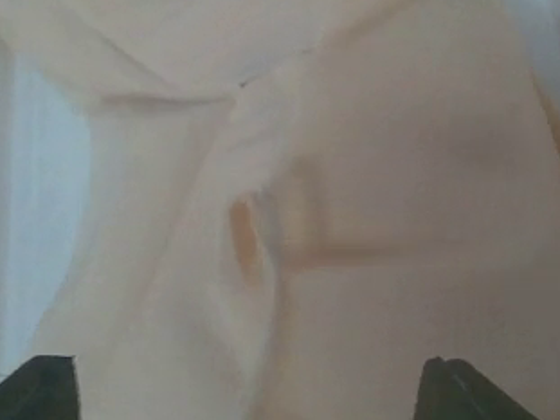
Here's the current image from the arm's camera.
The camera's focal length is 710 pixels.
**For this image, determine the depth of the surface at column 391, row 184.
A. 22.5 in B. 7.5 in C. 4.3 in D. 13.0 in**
B. 7.5 in

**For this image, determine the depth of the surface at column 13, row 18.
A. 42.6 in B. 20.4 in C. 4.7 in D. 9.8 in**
D. 9.8 in

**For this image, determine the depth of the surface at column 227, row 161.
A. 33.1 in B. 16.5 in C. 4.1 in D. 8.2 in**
D. 8.2 in

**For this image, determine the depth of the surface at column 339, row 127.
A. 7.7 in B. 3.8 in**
A. 7.7 in

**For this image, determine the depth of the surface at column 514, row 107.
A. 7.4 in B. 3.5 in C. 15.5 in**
A. 7.4 in

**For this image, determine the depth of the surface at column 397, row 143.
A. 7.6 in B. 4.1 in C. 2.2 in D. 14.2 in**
A. 7.6 in

